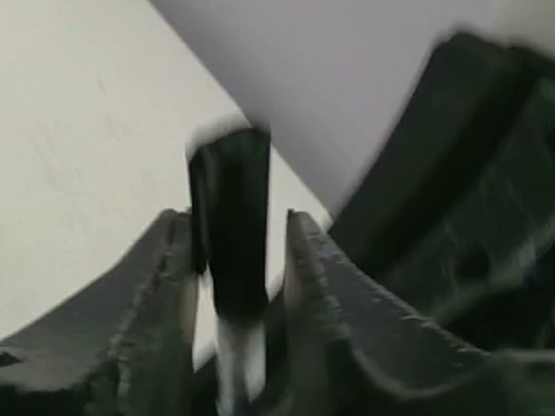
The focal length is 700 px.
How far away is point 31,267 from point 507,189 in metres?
0.48

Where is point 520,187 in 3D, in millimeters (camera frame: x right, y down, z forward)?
(51, -5, 150)

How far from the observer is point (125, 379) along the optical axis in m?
0.07

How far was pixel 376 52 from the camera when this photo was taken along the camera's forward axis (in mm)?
777

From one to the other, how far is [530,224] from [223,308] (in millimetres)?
65

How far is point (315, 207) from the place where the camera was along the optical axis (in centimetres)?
81.7

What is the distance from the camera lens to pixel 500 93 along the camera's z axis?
0.16 meters

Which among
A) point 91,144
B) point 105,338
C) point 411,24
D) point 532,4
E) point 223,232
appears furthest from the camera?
point 411,24

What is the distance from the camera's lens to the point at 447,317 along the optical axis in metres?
0.15

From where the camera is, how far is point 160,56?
0.81 m

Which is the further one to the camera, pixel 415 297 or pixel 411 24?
pixel 411 24

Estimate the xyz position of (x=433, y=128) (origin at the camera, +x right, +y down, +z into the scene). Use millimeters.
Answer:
(37, -19, 168)

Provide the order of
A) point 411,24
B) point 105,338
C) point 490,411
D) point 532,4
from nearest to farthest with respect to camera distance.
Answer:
point 490,411
point 105,338
point 532,4
point 411,24

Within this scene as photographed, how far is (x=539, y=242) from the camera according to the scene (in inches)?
5.80

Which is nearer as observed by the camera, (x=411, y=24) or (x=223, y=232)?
(x=223, y=232)

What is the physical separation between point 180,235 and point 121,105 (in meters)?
0.63

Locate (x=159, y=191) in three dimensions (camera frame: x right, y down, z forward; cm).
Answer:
(-11.8, -1.7, 68.9)

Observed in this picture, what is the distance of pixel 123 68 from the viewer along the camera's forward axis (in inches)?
30.04

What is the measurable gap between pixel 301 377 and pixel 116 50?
0.71m

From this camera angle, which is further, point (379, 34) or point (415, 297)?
point (379, 34)

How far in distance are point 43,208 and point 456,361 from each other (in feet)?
1.86

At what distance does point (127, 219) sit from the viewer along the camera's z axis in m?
0.64

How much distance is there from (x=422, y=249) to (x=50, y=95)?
0.59 metres
